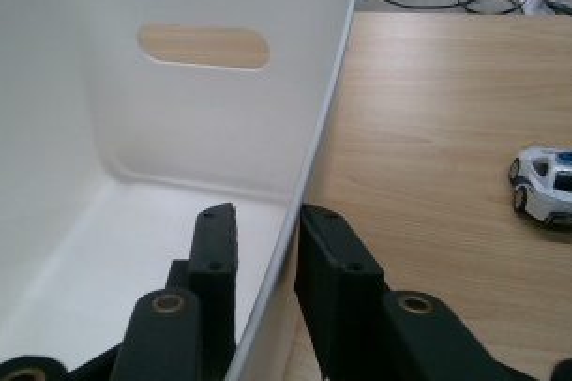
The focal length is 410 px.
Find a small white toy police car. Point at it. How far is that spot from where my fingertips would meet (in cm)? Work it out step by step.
Where the fingertips would meet: pixel (264, 239), depth ≈ 11.2 cm
Small white toy police car: pixel (556, 177), depth ≈ 23.7 cm
Forward = object depth - fingertip depth = 23.7 - 11.2 = 12.5 cm
Right of the fingertips ≈ 18.1 cm
Down from the fingertips ≈ -2.9 cm
Distance = sqrt(forward^2 + right^2 + down^2) = sqrt(12.5^2 + 18.1^2 + (-2.9)^2) = 22.2 cm
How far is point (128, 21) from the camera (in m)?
0.245
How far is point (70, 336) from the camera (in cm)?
22.8
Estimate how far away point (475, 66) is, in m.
0.369
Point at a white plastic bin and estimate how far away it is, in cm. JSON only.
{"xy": [40, 149], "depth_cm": 25.0}
